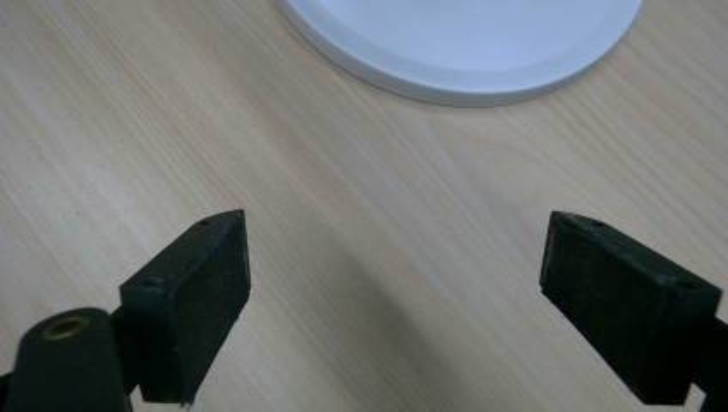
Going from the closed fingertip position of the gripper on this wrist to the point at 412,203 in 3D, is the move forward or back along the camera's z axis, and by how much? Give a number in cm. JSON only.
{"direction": "forward", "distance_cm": 5.3}

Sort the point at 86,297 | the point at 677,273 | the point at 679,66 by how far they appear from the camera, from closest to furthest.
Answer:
the point at 677,273 → the point at 86,297 → the point at 679,66

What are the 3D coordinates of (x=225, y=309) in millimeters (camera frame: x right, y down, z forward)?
(-31, 24, 85)

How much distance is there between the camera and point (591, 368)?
6.19 inches

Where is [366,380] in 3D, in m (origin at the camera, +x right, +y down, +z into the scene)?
(0.001, 0.069, 0.147)

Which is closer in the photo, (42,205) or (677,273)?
(677,273)

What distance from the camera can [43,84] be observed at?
16.3 cm

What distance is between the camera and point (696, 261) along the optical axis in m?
0.173

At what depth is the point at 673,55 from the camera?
0.649ft

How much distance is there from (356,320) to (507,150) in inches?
4.11

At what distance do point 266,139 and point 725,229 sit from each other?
0.220 m

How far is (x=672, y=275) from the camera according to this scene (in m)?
0.064

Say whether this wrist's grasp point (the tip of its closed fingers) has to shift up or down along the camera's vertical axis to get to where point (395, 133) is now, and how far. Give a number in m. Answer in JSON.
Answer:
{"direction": "up", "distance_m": 0.040}

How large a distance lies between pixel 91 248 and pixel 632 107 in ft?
0.846

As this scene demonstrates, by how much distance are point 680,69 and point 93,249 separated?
0.965ft

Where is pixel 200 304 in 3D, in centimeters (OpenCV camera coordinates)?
(-3.2, 1.9, 7.3)

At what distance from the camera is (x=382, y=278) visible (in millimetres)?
157

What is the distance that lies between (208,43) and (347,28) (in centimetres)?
6.6

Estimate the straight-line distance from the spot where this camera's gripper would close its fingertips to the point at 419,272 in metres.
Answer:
0.054

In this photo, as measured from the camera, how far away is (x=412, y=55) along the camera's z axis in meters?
0.171

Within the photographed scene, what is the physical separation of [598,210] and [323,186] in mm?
128

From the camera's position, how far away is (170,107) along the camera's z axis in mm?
166

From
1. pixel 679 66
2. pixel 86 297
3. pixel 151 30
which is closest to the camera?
pixel 86 297

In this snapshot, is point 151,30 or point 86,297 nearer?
point 86,297

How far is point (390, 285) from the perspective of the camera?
15.6cm

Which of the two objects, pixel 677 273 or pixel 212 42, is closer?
pixel 677 273

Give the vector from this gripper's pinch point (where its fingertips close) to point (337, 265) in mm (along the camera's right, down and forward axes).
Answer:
(-20, 18, 44)
